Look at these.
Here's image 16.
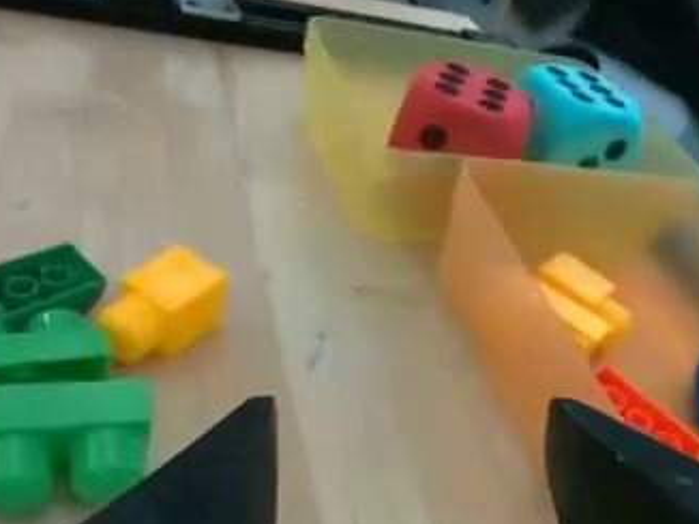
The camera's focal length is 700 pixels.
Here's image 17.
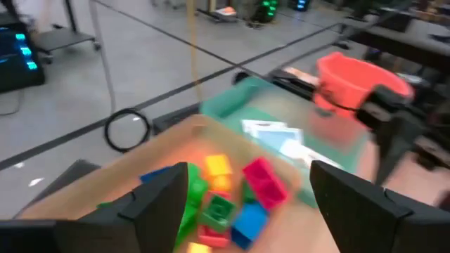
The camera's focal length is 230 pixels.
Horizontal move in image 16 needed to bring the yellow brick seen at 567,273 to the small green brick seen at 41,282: left.
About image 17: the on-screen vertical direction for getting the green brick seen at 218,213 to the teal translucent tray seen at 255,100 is up
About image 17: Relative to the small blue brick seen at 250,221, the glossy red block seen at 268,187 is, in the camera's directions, 24 millimetres to the right, 35 millimetres up and 19 millimetres forward.
